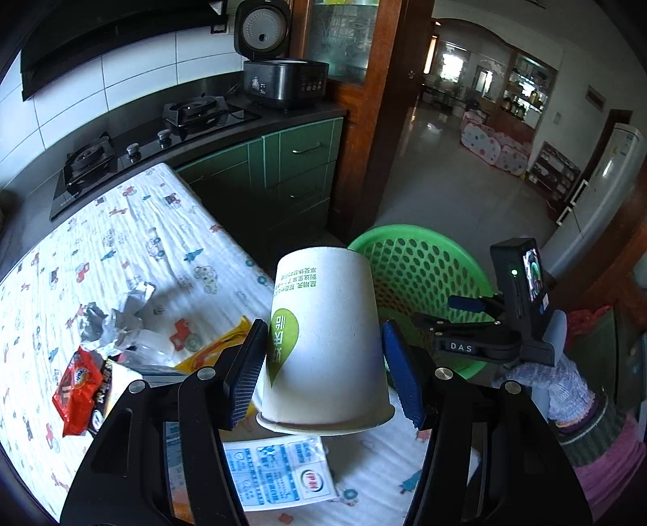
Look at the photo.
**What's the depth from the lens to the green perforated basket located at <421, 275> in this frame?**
The green perforated basket located at <421, 275> sits about 47.5 centimetres away.

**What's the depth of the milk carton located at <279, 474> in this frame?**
The milk carton located at <279, 474> sits about 13.6 centimetres away.

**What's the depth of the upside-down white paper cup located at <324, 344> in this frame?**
The upside-down white paper cup located at <324, 344> sits about 9.6 centimetres away.

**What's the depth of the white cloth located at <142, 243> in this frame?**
The white cloth located at <142, 243> sits about 31.1 centimetres away.

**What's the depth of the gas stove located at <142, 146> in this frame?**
The gas stove located at <142, 146> sits about 56.5 centimetres away.

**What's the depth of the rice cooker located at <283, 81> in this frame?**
The rice cooker located at <283, 81> sits about 67.9 centimetres away.

